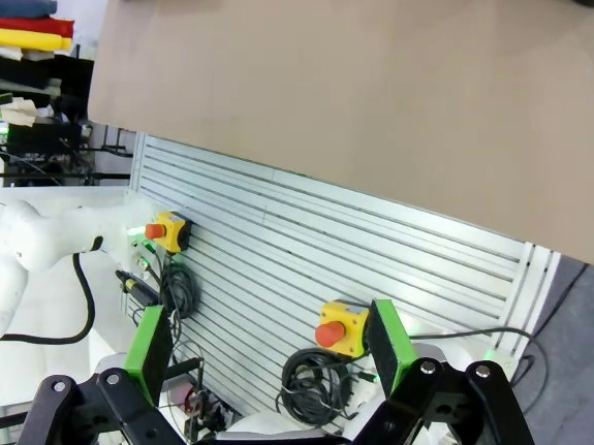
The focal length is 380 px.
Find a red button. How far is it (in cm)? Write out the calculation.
Pixel: (329, 334)
Edge pixels: (316, 338), (344, 330)
Apparent size = √((344 - 316)² + (338 - 330)²) = 29 px
True size ≈ 4.5 cm
Distance from the camera = focal length × true size / apparent size = 380 × 4.5 / 29 = 59.0 cm
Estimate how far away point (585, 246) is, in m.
0.293
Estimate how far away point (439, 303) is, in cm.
53.0
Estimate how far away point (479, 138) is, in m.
0.369
